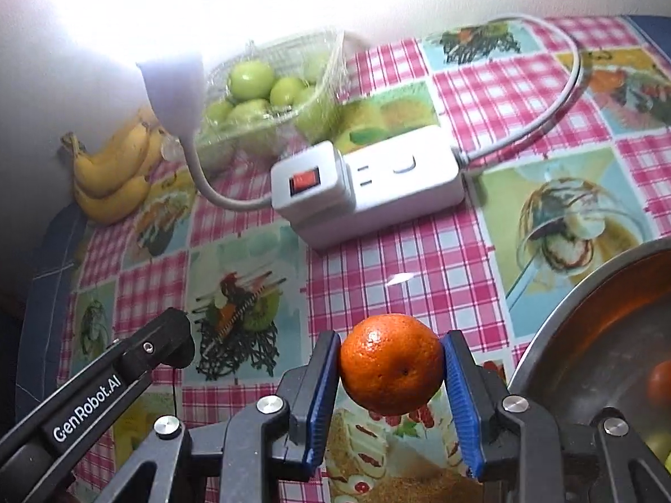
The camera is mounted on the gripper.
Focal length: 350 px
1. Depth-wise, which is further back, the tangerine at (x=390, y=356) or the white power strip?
The white power strip.
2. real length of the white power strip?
11 cm.
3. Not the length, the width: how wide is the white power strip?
5 cm.
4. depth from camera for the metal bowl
15 cm.
